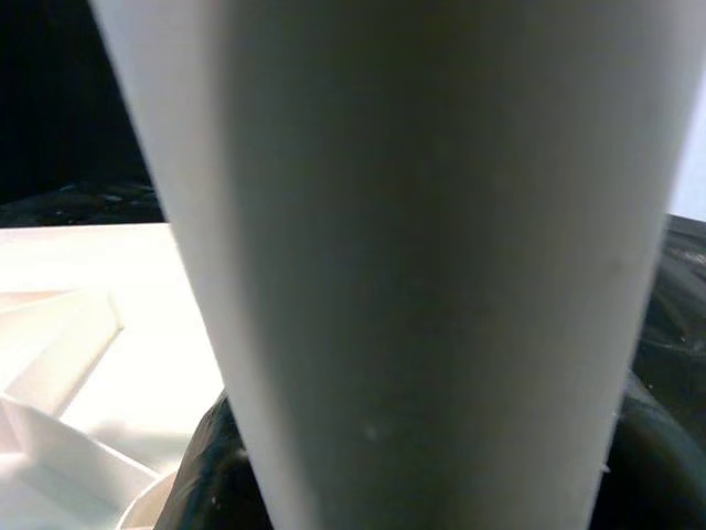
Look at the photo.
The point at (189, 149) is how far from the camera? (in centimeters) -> Somewhere near 5.2 centimeters.
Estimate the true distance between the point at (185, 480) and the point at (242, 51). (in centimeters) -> The distance is about 5.5 centimeters.
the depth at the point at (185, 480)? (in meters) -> Depth: 0.061 meters.
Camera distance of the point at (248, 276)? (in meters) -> 0.053 meters, roughly.
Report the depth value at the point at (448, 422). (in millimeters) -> 54 millimeters.
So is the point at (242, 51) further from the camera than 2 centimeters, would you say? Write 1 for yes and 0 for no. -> 1
